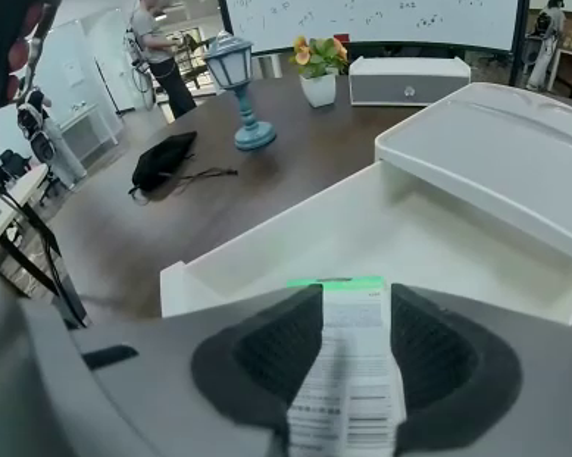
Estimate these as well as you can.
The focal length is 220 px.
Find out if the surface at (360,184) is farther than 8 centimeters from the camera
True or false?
True.
